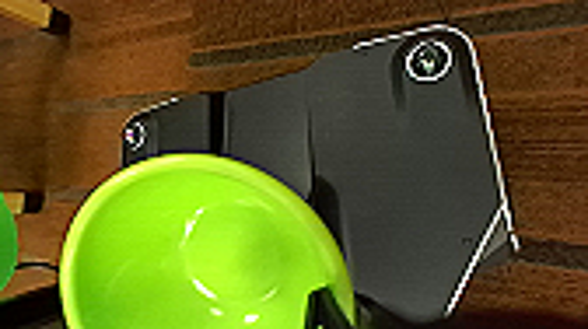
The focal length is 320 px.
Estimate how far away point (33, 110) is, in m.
1.253
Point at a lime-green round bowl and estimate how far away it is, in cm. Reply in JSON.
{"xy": [201, 250], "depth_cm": 16.3}
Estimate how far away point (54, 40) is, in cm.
121.3
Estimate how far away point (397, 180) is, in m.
0.416
